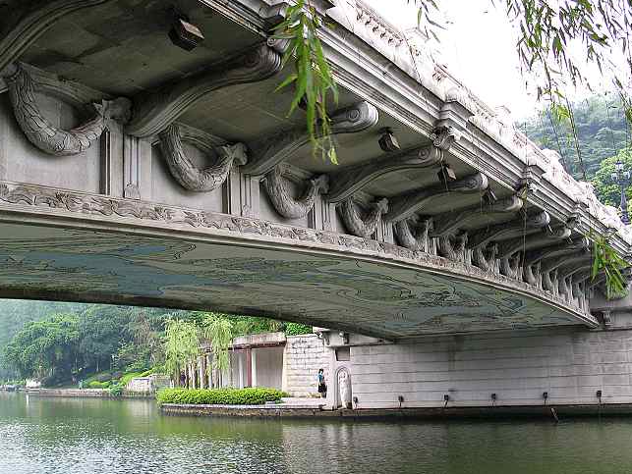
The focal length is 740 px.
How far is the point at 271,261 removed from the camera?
1055 centimetres

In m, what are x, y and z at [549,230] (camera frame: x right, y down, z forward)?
(4.32, -0.13, 14.00)

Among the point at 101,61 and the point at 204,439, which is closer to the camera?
the point at 101,61

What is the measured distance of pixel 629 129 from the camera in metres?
4.59

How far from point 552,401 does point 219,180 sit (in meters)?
21.1

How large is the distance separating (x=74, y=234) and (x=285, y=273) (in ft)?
17.0

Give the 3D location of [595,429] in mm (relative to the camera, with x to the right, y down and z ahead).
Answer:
(7962, 5500, 21804)

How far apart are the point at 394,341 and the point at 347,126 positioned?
20839 millimetres

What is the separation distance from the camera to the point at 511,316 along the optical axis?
888 inches

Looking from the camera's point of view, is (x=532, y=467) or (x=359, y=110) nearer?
(x=359, y=110)

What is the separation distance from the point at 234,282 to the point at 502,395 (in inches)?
666

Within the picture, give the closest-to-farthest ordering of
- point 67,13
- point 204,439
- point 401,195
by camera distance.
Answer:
point 67,13 → point 401,195 → point 204,439

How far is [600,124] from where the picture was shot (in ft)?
48.8

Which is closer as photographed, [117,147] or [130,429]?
[117,147]

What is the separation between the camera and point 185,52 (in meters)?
5.89

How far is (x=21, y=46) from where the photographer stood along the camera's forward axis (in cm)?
510

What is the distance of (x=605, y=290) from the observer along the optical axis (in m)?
24.9

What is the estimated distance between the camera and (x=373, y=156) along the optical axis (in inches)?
364

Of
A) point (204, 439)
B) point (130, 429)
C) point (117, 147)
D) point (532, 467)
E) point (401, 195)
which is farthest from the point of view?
point (130, 429)

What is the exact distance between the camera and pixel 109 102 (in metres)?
6.63

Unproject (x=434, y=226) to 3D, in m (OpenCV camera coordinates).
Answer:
(2.10, -0.19, 13.27)

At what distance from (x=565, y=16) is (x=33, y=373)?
72.2 m

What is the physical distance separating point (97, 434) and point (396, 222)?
15.9 m
